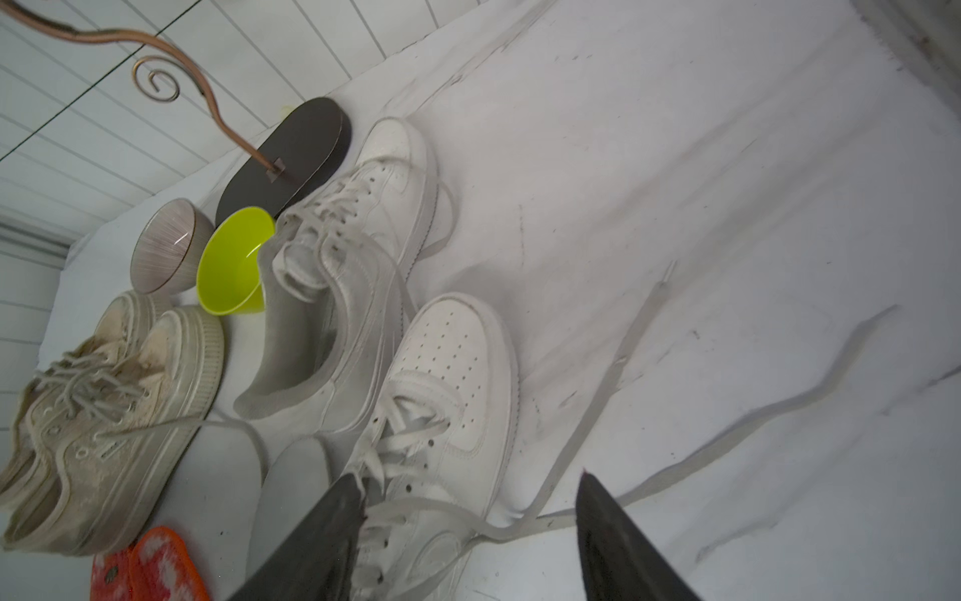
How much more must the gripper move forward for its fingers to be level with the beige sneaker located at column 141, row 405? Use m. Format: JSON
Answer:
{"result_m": 0.197}
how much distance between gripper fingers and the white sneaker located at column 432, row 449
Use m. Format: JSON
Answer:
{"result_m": 0.117}
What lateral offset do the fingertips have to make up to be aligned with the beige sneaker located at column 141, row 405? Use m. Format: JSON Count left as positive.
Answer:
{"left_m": 0.336}
